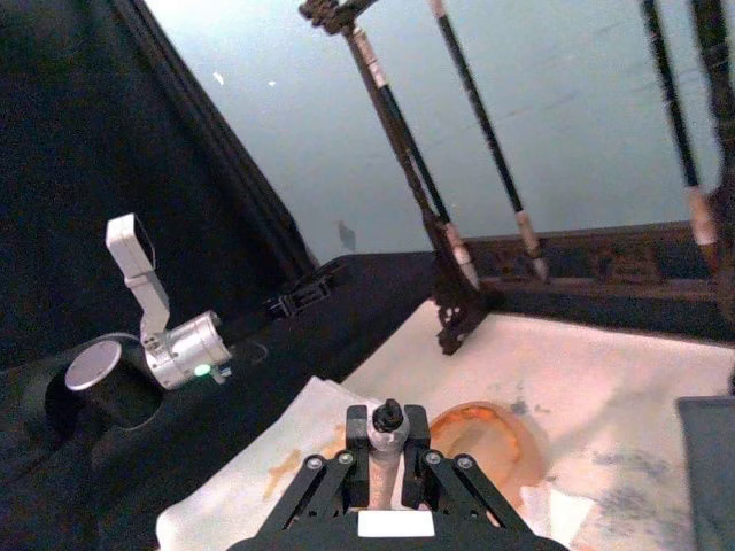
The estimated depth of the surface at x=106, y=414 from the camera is 0.45m.
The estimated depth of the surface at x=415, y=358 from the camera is 0.51m.
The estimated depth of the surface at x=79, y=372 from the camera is 0.43m.
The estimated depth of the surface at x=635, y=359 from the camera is 0.35m.
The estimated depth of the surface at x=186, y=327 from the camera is 0.46m.
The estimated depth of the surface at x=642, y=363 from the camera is 0.34m.
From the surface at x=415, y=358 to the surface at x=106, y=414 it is 0.32m.
